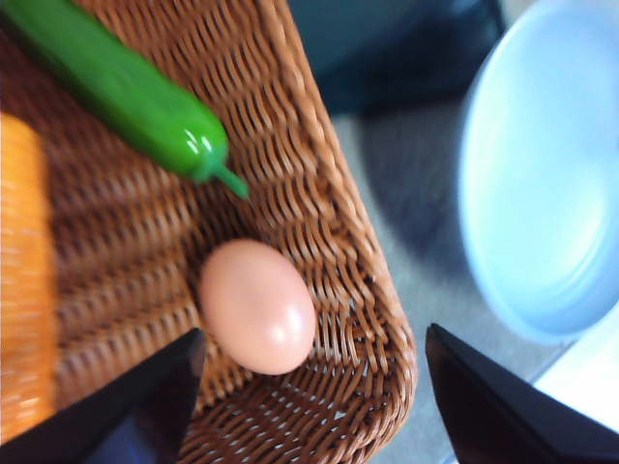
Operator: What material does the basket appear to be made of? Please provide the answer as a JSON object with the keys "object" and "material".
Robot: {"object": "basket", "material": "wicker"}
Operator: Depth to the brown wicker basket at pixel 330,204, please. Roughly is fine. Use a full sentence.
Robot: The brown wicker basket at pixel 330,204 sits 19 cm from the camera.
Operator: Camera-to-green vegetable at pixel 125,93 range? Roughly is fine. Use a full sentence.
Robot: As far as I can tell, the green vegetable at pixel 125,93 is 17 cm from the camera.
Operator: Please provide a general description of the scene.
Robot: A brown woven basket holds an egg, a green pepper-like vegetable and a partly visible orange object. To the right of the basket, a light blue dish rests near a grey surface. Two dark gripper fingers are visible at the lower edge of the view.
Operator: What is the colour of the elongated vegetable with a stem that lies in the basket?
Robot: Bright green
Operator: Under 7 cm from the camera, the egg at pixel 255,306? Write 1 for yes and 0 for no.
Robot: 0
